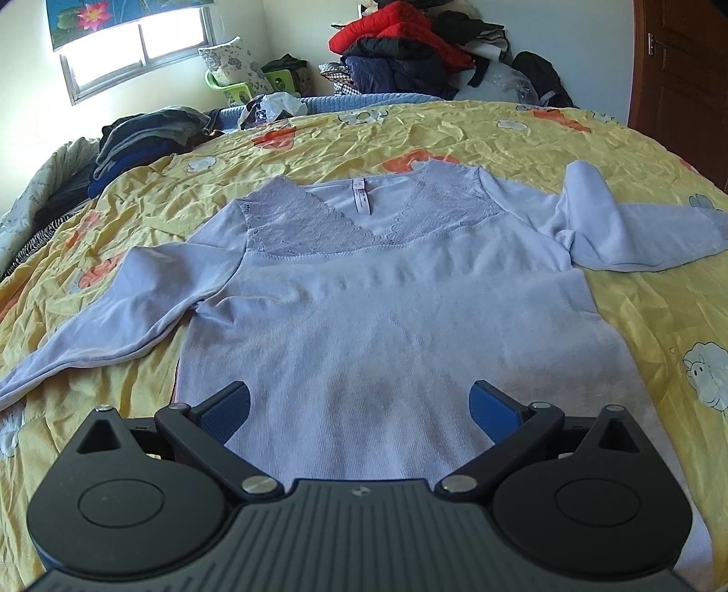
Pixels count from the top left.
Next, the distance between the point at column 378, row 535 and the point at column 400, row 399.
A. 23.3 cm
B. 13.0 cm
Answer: B
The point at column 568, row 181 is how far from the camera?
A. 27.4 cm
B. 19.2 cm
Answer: A
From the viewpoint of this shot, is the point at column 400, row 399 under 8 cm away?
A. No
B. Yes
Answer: A
